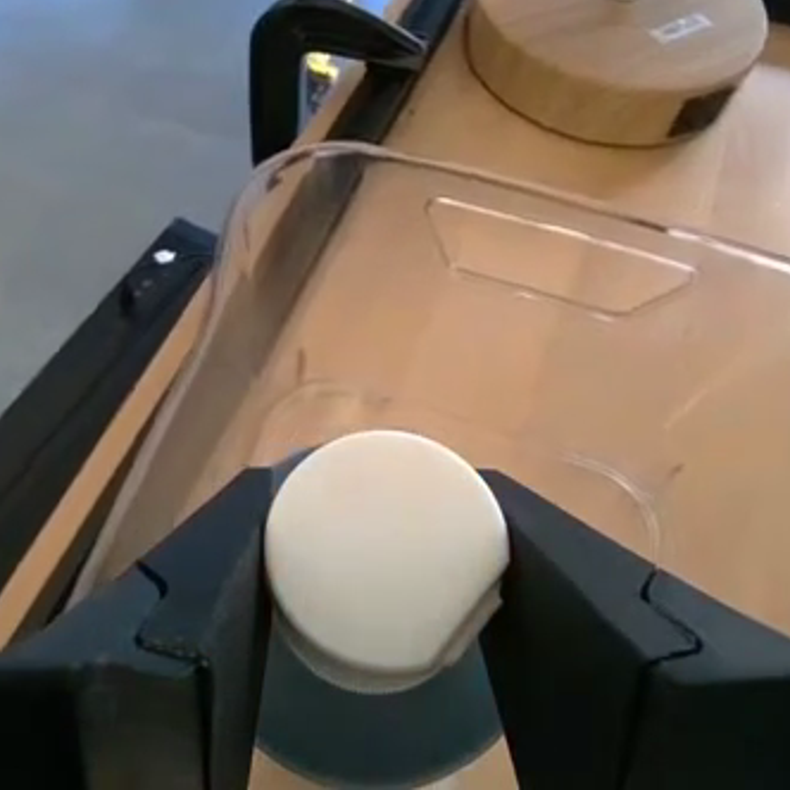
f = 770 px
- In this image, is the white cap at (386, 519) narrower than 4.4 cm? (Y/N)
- Y.
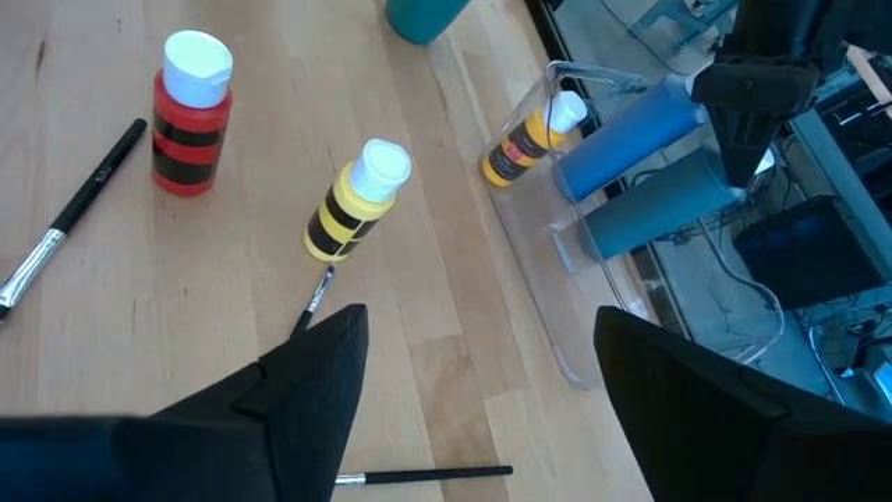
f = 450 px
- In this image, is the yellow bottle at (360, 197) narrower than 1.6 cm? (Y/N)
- N.
